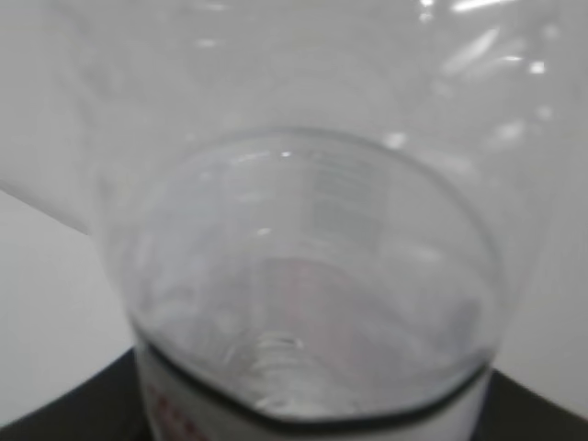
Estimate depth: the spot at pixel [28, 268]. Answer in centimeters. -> It's 43.7 cm away.
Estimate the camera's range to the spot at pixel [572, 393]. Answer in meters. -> About 0.495 m from the camera.
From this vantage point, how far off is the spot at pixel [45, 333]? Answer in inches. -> 14.9 in, roughly.
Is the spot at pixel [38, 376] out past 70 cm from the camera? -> no
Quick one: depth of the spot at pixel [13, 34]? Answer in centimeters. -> Somewhere near 46.7 cm.
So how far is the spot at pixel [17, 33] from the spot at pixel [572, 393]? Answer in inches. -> About 27.6 in.
